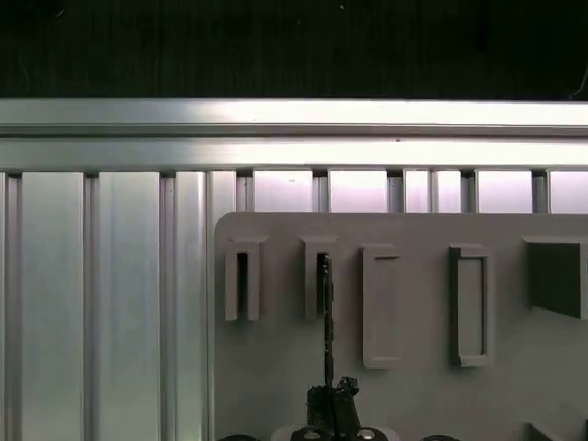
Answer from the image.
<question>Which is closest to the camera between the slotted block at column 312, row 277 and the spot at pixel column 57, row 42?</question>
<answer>slotted block at column 312, row 277</answer>
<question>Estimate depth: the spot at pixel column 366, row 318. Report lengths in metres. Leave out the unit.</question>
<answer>0.194</answer>
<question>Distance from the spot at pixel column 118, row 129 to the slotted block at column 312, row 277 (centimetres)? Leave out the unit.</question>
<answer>12.6</answer>
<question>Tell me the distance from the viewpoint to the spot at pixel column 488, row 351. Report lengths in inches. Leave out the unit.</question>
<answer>7.7</answer>
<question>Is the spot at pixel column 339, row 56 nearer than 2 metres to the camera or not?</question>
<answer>Yes</answer>
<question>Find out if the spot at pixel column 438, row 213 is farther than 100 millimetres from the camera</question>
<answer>Yes</answer>
